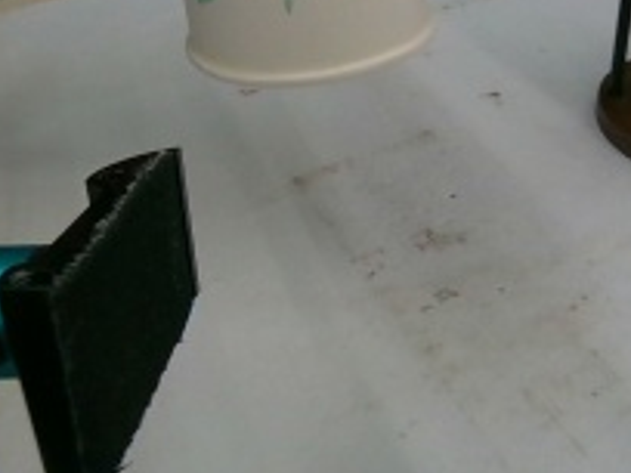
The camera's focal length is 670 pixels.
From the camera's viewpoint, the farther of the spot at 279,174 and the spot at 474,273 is the spot at 279,174.
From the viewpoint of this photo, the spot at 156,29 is 46.2 cm away.
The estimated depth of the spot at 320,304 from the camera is 25.6 cm.
